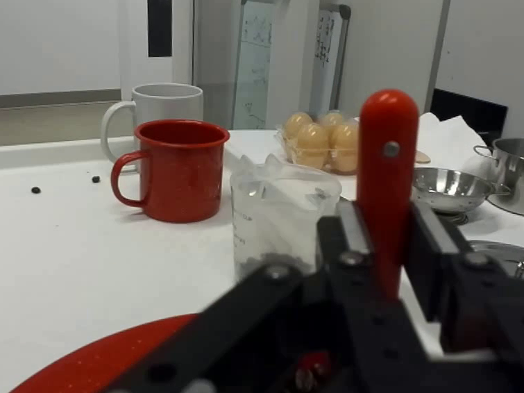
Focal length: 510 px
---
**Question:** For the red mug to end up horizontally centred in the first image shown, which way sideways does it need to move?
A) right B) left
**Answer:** A)

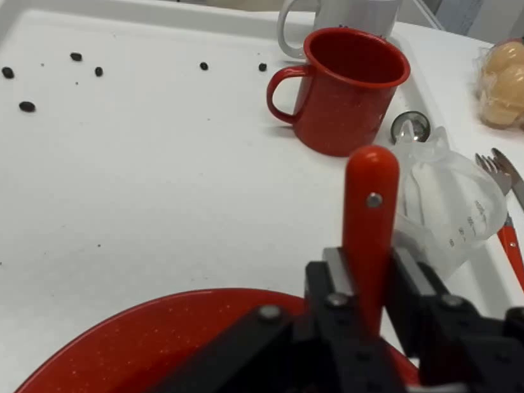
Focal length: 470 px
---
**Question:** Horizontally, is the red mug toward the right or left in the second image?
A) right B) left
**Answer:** A)

